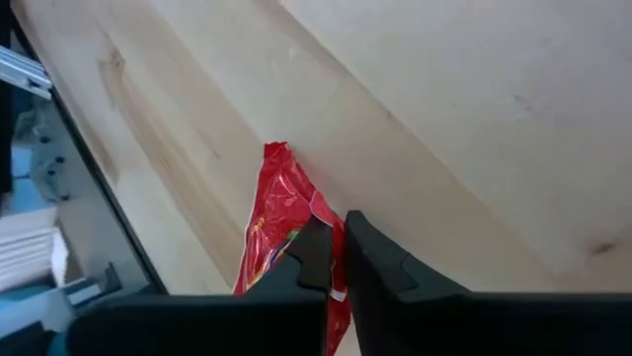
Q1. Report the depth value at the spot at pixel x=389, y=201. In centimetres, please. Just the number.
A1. 10.4

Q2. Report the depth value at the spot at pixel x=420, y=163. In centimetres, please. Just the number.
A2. 9.6

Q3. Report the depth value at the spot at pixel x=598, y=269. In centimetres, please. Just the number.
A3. 7.5

